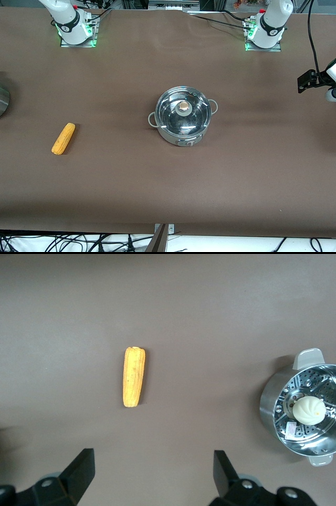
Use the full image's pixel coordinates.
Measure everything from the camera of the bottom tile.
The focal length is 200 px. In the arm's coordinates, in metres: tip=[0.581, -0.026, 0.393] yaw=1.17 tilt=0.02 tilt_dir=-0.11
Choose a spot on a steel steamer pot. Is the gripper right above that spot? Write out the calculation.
Steel steamer pot: pixel (270, 412)
Where the gripper would land: (163, 383)
Error right in the image ≈ 0.270 m
Error up in the image ≈ -0.069 m
Image right, in the arm's axes = (cos(yaw), sin(yaw)) = (cos(1.17), sin(1.17)) = (0.390, 0.921)
Image up, in the arm's axes = (-sin(yaw), cos(yaw)) = (-0.921, 0.390)
Move = error right × image right + error up × image up = 0.270 × (0.390, 0.921) + (-0.069) × (-0.921, 0.390) = (0.169, 0.222) m
Goal = tip + move = (0.581, -0.026) + (0.169, 0.222) = (0.750, 0.196) m
Distance to move = √(0.169² + 0.222²) = 0.279 m
Lined up (within 0.02 m)? 0.279 ≥ 0.02, so no
